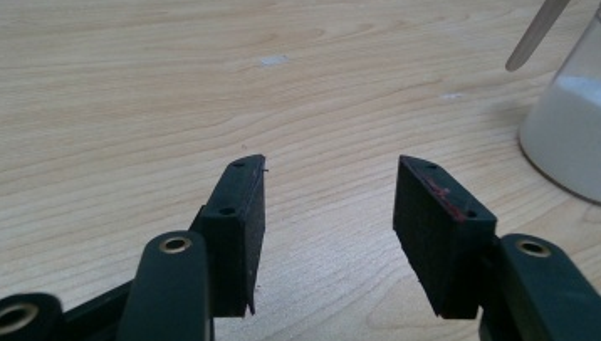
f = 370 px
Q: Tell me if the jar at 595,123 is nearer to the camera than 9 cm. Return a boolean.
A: false
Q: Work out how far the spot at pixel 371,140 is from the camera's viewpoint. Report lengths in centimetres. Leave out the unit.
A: 20.7
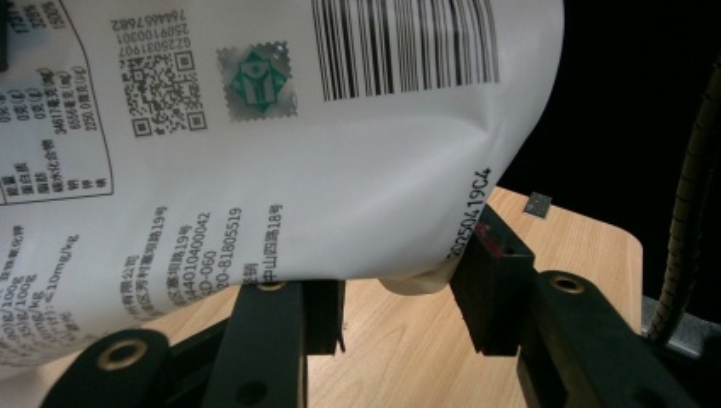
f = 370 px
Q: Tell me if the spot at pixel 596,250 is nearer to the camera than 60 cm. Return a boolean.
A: true
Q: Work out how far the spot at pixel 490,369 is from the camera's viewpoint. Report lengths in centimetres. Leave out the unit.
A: 21.5
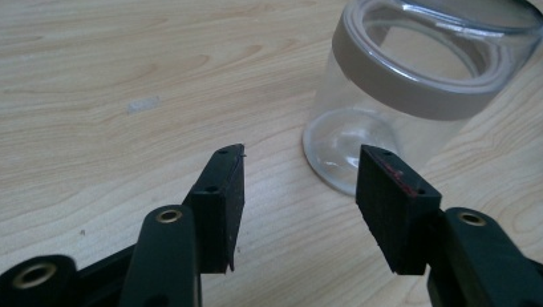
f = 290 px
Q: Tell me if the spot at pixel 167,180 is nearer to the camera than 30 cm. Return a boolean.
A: true
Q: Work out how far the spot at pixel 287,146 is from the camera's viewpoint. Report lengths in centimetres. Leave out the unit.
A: 19.9
